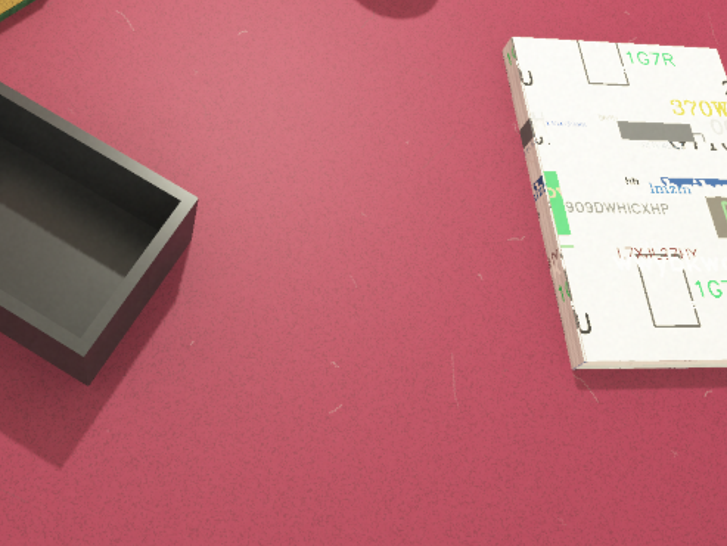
Compare the depth of the book at 654,210 and the point at 98,298. Which is farther?
the book at 654,210

I want to know how far the point at 98,298 is from the book at 654,210. Report lengths in millimetres.
around 368 mm

For the point at 332,527 and the point at 717,328, whose distance to the camera is larger?
the point at 717,328

From the camera, how far is the point at 5,126? Report lengths in millimetres.
around 476 mm

